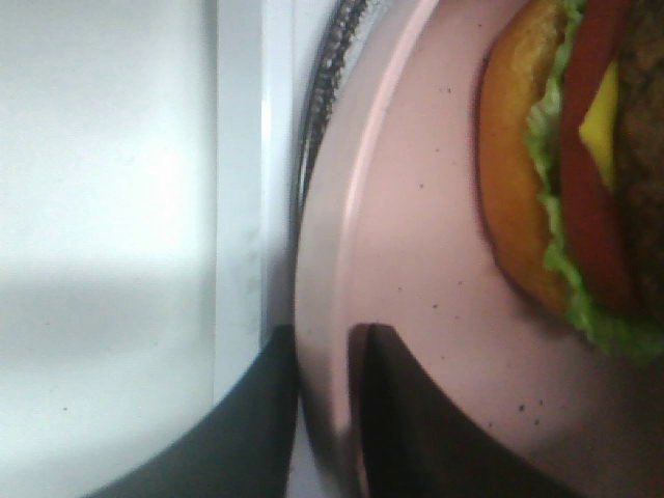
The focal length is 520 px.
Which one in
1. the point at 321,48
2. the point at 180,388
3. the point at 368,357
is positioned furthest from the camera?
the point at 180,388

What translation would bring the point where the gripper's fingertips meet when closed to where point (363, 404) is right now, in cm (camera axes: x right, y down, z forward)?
(0.6, 0.6, -0.8)

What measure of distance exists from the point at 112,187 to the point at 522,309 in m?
0.124

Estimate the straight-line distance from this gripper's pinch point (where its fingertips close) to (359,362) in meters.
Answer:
0.006

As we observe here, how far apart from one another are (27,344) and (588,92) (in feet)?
0.503

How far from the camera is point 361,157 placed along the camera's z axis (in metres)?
0.094

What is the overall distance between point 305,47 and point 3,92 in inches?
3.00

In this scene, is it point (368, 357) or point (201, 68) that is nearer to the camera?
point (368, 357)

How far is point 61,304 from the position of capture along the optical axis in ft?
0.455

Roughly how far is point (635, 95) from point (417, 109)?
49 millimetres

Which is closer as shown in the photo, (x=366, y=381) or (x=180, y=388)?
(x=366, y=381)

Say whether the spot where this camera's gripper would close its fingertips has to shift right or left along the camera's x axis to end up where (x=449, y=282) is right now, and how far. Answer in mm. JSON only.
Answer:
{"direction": "right", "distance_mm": 32}

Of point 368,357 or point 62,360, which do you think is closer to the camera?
point 368,357

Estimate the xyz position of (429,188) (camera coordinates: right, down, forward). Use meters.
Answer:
(0.025, -0.011, 0.135)

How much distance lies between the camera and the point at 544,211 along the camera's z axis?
13.4cm

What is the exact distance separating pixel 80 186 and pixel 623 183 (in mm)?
136

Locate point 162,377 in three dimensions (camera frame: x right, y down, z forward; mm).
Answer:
(-50, 43, 152)

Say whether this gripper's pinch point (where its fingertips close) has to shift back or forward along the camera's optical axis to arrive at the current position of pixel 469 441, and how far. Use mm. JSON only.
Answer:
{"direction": "back", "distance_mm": 46}

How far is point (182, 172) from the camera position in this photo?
6.00 inches

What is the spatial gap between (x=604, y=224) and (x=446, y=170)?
4.0cm

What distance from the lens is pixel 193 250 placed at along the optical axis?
15.4 cm

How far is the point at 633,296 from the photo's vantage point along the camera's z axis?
0.411 feet

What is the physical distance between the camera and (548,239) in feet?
0.443

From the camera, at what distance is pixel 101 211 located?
14.2 cm

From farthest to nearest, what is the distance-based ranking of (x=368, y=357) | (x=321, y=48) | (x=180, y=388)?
1. (x=180, y=388)
2. (x=321, y=48)
3. (x=368, y=357)

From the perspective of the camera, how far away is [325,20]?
0.440 ft

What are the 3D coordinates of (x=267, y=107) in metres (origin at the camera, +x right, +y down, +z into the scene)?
(-0.015, -0.029, 0.122)
